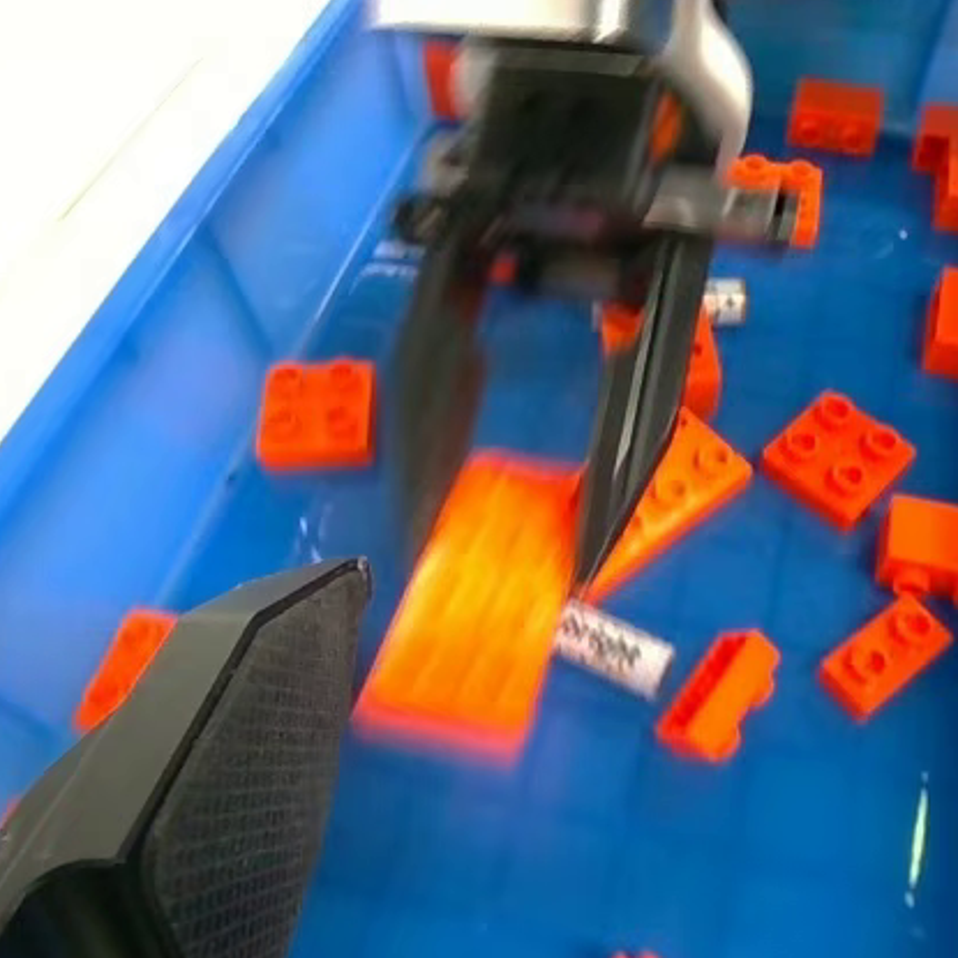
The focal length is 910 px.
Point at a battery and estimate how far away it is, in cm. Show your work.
Position in the image: (612, 647)
Edge pixels: (598, 676), (625, 622)
Size in the image = √((625 − 598)² + (676 − 622)²) = 60 px
Real size ≈ 1.4 cm
Distance = focal length × real size ÷ size in the image = 910 × 1.4 ÷ 60 = 21.2 cm
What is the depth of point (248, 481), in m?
0.248
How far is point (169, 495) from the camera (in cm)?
22.7
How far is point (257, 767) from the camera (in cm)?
7.1
